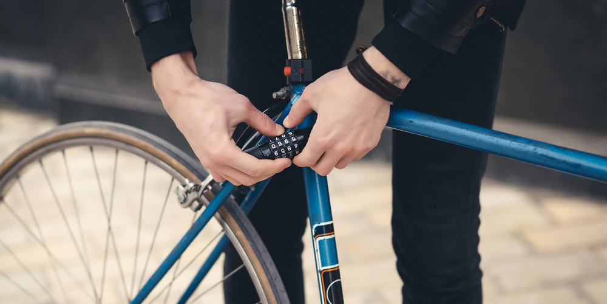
- Can you tell how far the jacket cuff @ <405, 49> is from the camera? Report lengths in cm.
= 68.8
- I need the width of the leather bracelet. Report lengths in cm.
= 2.1
- How wide do my fingers need to spread to hold the combination lock? Report lengths in cm.
= 3.0
